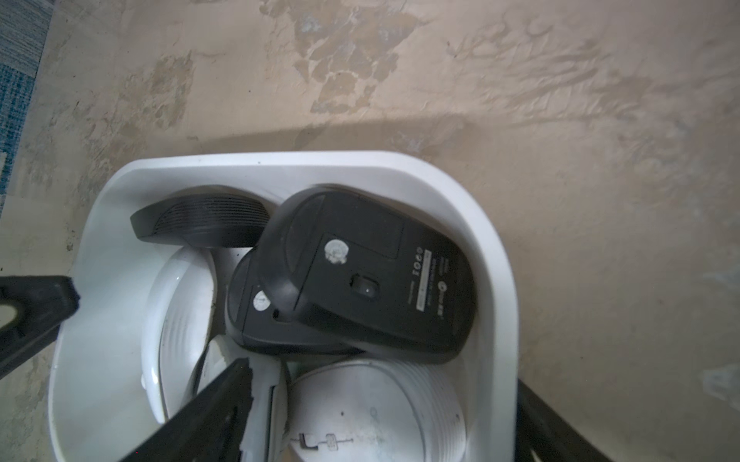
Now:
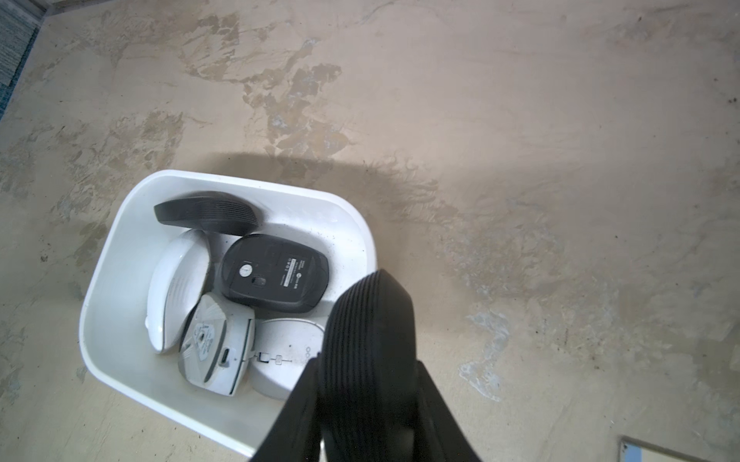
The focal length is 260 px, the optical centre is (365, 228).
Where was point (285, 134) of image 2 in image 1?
[320, 39]
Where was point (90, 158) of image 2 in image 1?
[103, 129]
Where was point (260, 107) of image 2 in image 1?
[283, 14]
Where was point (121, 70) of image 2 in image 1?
[125, 24]
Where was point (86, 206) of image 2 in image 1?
[103, 183]
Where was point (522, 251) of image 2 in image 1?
out of view
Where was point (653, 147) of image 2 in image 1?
out of view
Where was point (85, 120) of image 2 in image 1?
[96, 89]
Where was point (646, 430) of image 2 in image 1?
out of view
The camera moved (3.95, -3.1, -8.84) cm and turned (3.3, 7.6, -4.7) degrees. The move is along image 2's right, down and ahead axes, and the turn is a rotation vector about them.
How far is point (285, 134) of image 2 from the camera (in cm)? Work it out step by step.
Match in image 1: (320, 39)
Lens distortion: small, but non-square pixels can throw off triangulation
Depth: about 29.5 cm
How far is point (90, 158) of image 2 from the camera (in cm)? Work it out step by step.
Match in image 1: (103, 129)
Lens distortion: small
Without the rotation = (103, 129) rotated by (-3.3, -7.6, 4.7) degrees = (41, 106)
Shift in y = 106 - 158 = -52 px
Pixels from centre = 106 - 228 = -122 px
Depth = (focal length * move down - pixels from centre * move ahead) / shift = (260 * (-3.1) - (-122) * (-8.84)) / (-52) = (-806 - 1078.48) / (-52) = -1884.48 / (-52) = 36.2 cm
